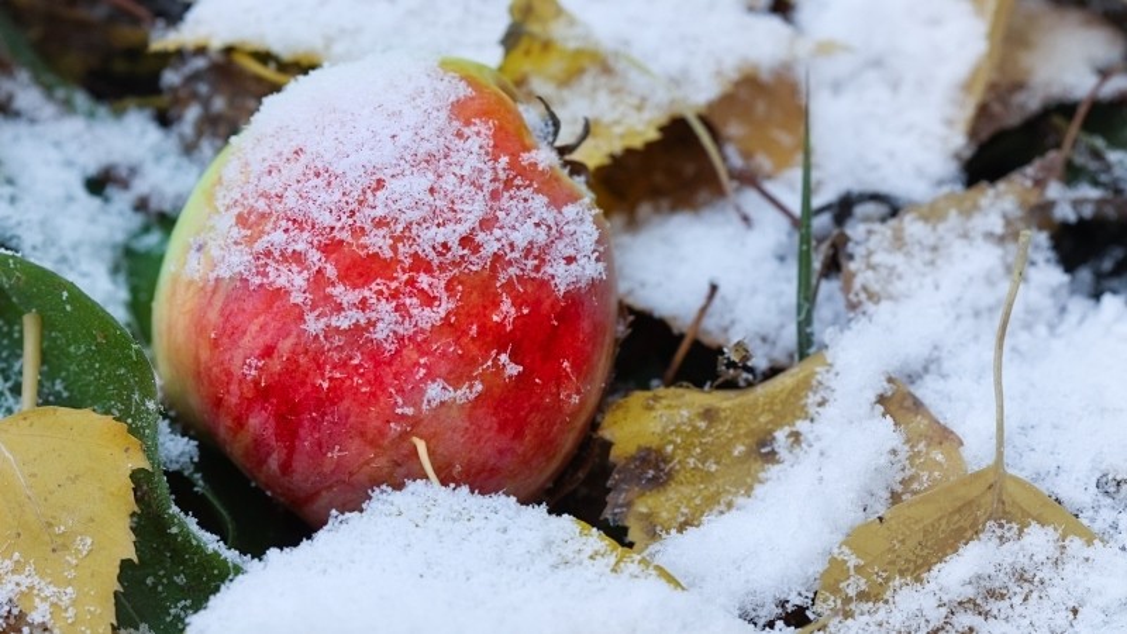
The width of the red apple near [386, 290] is 0.07 metres.
